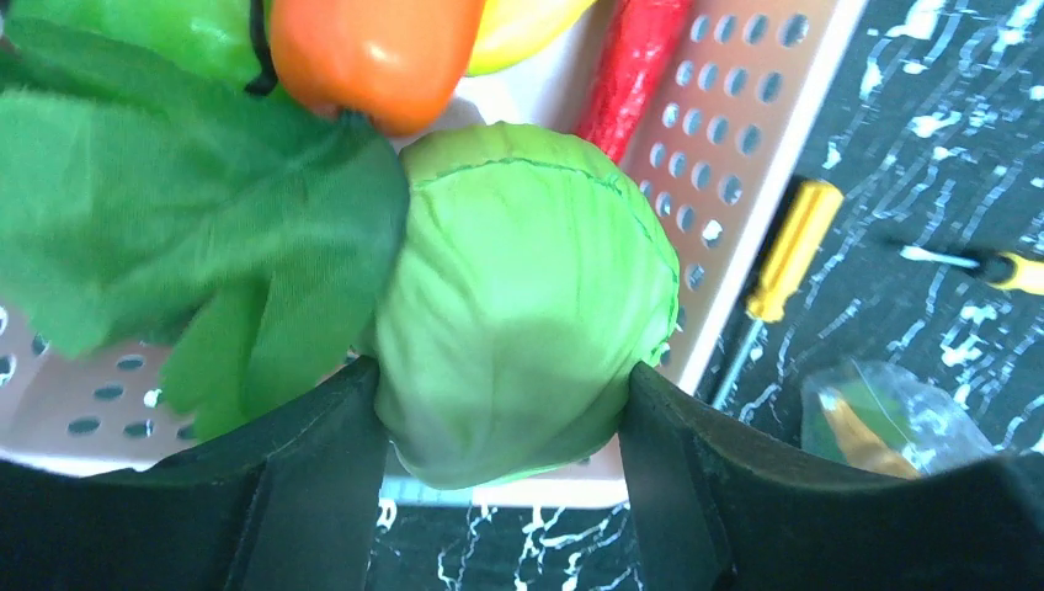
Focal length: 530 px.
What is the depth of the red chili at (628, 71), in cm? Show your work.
Physical span ≈ 2.1 cm
Edge pixels: (601, 61), (659, 83)
Span in pixels = √((659 − 601)² + (83 − 61)²) = 62 px
Depth = focal length × physical span ÷ span in pixels = 530 × 2.1 ÷ 62 = 18.0 cm
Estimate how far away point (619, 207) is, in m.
0.117
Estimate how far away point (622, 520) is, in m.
0.107
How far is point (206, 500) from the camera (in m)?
0.045
